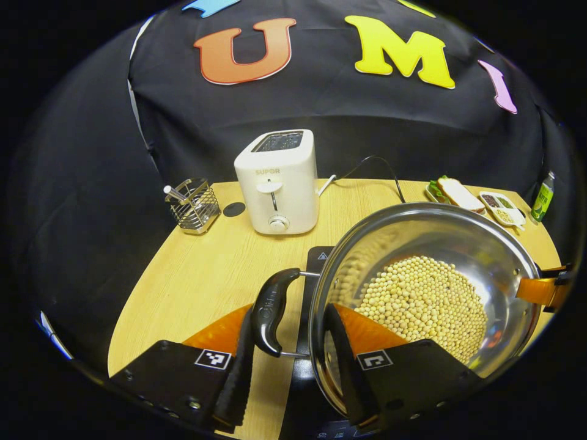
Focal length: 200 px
From the viewpoint of this photo, the point at (431, 231) is 181 mm away.
The distance of the point at (260, 111) from the point at (431, 231) is about 495 mm.
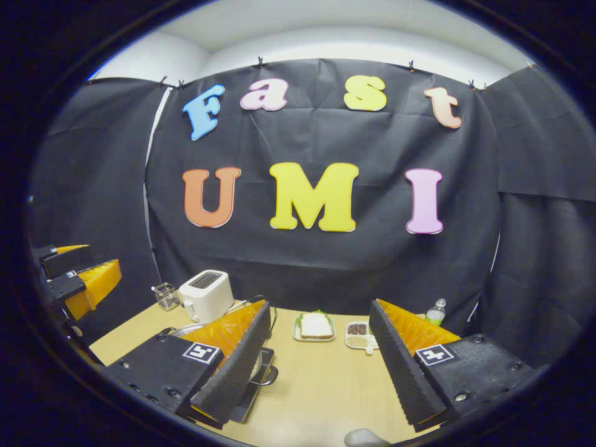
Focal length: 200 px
From the viewpoint of this photo, the point at (246, 331) is 100 mm away.
The distance of the point at (366, 165) from the point at (321, 329) is about 721 mm.
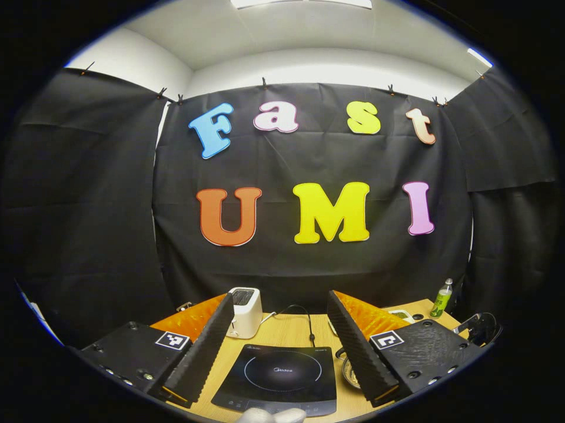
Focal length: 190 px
From the viewpoint of this photo, the point at (238, 288) is 647 mm away.
The distance of the point at (306, 83) from the point at (205, 223) is about 993 mm.
